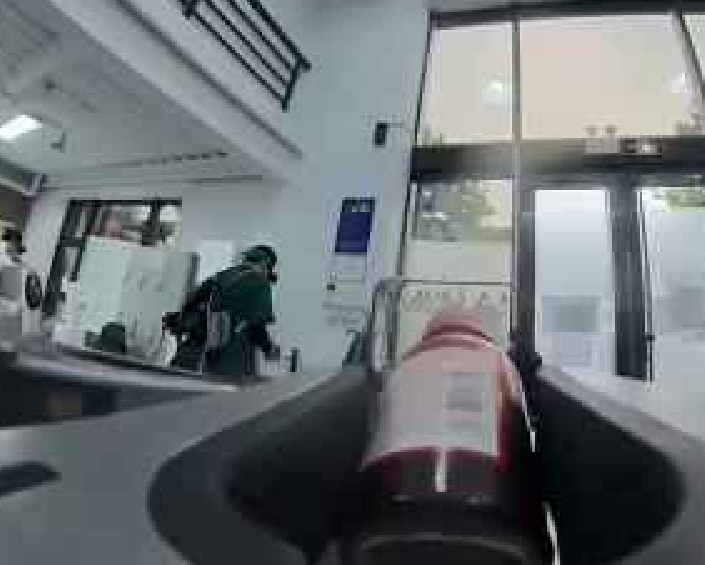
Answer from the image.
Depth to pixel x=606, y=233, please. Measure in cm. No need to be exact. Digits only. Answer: 247
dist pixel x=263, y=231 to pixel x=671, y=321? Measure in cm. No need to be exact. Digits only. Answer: 346
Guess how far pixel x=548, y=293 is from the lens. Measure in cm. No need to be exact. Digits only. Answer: 263
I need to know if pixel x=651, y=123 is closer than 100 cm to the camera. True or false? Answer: False
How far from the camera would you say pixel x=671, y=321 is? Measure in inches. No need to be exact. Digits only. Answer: 85
